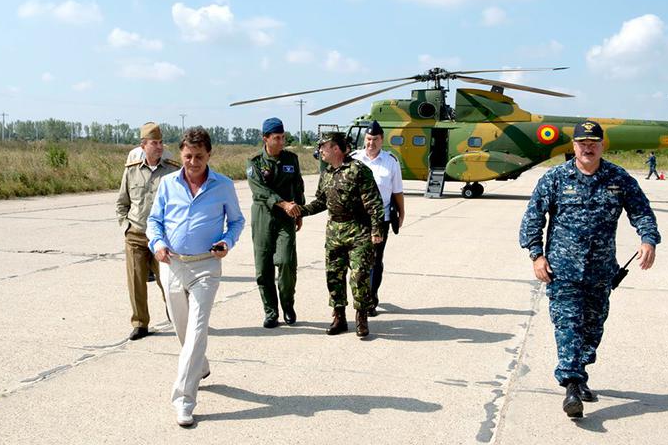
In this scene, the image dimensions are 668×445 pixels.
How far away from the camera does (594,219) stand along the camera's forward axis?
419cm

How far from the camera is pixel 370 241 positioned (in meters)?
5.93

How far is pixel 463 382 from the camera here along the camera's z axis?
187 inches

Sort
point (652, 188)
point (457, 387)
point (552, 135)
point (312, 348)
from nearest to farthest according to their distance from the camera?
point (457, 387) < point (312, 348) < point (552, 135) < point (652, 188)

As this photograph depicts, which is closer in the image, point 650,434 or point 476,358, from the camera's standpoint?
point 650,434

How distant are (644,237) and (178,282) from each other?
294 centimetres

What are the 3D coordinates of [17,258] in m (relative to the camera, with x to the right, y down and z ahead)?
(-4.30, 0.49, 9.29)

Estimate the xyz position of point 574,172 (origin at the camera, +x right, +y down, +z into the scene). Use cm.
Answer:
(151, -31, 428)

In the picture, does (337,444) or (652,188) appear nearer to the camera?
(337,444)

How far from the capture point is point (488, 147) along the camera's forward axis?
21083 mm

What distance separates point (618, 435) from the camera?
12.8 ft

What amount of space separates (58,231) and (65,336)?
278 inches

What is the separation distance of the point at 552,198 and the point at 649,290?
4369 mm

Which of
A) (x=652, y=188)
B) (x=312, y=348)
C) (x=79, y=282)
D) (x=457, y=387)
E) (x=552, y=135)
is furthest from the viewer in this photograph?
(x=652, y=188)

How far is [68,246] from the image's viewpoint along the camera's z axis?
414 inches

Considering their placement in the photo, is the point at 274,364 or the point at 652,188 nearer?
the point at 274,364

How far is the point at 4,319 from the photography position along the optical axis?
6.17 meters

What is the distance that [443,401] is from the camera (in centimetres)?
439

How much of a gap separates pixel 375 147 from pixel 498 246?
530cm

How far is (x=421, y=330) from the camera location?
20.1 ft

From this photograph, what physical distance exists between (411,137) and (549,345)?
54.0 ft

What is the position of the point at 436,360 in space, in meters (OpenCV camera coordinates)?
(0.79, 1.07, 5.26)

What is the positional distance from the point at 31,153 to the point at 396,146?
13.7 metres
